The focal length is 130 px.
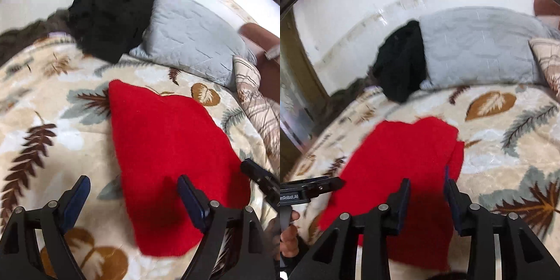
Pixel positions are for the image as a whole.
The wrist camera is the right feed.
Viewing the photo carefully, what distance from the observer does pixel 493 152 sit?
192mm

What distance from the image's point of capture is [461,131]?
0.858 feet

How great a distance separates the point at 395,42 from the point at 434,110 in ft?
1.78

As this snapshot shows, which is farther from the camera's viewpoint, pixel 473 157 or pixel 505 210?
pixel 473 157

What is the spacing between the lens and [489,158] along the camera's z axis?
18.7 cm

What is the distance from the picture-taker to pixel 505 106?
27.0 cm

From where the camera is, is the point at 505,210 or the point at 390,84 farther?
the point at 390,84

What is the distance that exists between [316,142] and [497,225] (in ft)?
2.65

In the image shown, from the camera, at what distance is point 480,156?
19.7cm

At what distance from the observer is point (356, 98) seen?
69.0cm

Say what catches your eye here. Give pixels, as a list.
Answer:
- white wall (349,32)

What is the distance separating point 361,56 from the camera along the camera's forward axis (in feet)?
2.66

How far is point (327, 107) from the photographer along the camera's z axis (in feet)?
2.21

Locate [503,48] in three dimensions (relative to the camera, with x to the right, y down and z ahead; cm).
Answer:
(26.9, -31.3, 29.6)

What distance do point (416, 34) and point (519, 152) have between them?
1.819 feet

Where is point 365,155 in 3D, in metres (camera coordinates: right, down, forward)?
(-0.101, 0.027, 0.232)

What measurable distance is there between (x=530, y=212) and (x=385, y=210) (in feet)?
0.53

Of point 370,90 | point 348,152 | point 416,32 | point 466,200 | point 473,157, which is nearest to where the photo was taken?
point 466,200
